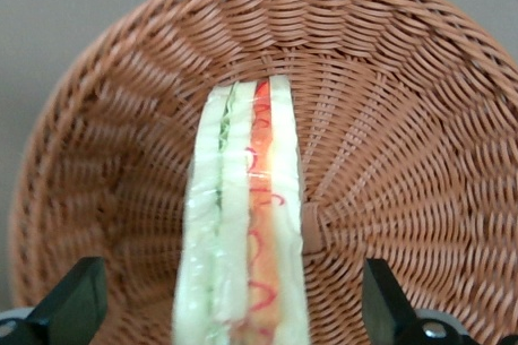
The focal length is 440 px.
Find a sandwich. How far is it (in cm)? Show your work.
Pixel: (244, 222)
Opposite edges: (183, 232), (301, 232)
Size in pixels = 301 - 183 = 118 px
True size: about 4.9 cm
Depth = focal length * true size / size in pixels = 440 * 4.9 / 118 = 18.3 cm
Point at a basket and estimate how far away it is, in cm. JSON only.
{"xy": [449, 131], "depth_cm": 26.7}
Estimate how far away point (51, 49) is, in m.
0.266
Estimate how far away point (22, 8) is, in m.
0.264
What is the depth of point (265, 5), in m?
0.232
